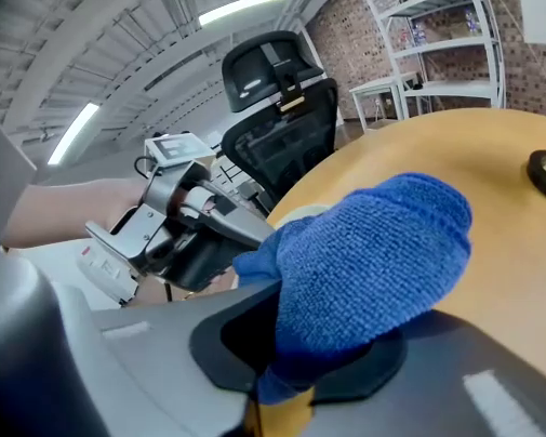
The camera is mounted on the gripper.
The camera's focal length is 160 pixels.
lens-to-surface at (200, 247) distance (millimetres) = 184
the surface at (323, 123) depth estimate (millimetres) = 606
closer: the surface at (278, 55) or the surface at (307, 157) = surface at (278, 55)
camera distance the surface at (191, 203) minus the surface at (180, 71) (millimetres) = -2199
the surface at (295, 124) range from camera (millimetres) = 543
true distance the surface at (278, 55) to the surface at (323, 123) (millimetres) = 340
